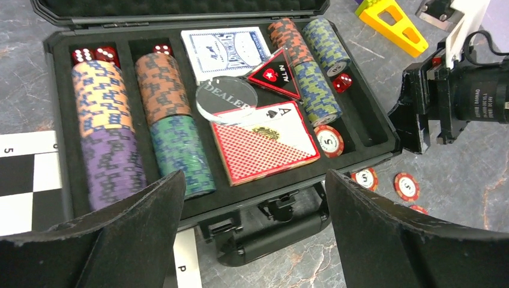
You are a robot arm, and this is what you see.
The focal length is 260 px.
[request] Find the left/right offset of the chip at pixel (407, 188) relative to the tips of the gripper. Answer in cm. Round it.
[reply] Right 20 centimetres.
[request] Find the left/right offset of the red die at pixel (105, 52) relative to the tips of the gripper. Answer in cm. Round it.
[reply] Left 14 centimetres.
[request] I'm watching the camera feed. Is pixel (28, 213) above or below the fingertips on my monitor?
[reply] Below.
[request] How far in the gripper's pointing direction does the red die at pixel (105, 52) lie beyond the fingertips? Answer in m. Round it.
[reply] 0.15 metres.
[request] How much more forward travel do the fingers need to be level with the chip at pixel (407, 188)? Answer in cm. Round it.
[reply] 9 centimetres.
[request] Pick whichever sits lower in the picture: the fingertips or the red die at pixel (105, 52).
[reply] The fingertips.
